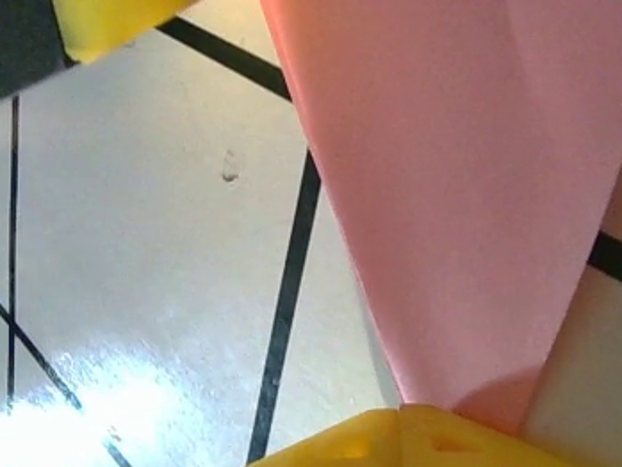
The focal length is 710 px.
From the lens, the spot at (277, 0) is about 10 cm away.
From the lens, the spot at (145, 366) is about 15 cm away.
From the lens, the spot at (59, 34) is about 7 cm away.
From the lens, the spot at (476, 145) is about 8 cm away.
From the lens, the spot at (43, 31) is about 7 cm away.
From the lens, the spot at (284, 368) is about 11 cm away.
